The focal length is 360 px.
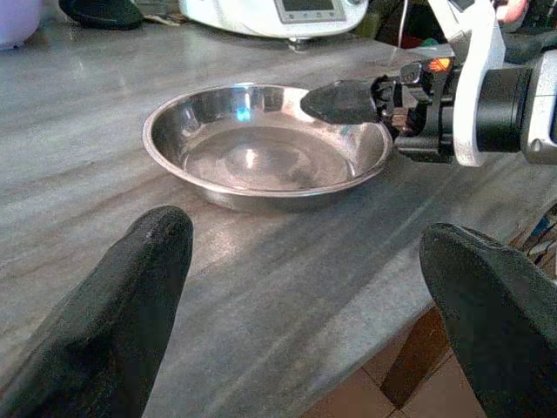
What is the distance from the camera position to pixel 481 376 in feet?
0.24

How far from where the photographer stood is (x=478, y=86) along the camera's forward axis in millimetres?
190

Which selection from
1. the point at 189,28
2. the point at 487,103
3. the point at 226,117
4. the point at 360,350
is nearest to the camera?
the point at 360,350

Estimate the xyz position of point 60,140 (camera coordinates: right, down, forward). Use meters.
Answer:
(-0.164, -0.050, 0.263)

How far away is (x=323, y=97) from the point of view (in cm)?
26.6

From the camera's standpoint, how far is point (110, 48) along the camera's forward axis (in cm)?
44.6

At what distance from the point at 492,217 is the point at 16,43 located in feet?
1.72

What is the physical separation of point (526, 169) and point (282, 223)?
0.19m

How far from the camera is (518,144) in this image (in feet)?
0.62

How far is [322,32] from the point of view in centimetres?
52.9

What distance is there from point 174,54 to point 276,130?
24.5cm

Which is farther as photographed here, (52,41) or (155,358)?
(52,41)

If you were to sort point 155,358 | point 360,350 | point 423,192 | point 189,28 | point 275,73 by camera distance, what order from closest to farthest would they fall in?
point 155,358
point 360,350
point 423,192
point 275,73
point 189,28

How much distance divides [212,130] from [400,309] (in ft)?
0.62

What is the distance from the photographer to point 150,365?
0.07m

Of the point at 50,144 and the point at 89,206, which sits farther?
the point at 50,144

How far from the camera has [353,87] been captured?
0.24m

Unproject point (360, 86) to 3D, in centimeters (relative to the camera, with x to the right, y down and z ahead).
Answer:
(5.4, -8.2, 24.0)

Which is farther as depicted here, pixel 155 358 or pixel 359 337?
pixel 359 337

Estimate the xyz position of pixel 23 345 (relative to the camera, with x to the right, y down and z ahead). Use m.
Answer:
(-0.100, 0.054, 0.137)

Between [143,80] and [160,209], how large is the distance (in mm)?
324

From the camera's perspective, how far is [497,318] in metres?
0.07

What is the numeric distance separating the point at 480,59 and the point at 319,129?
0.12 meters
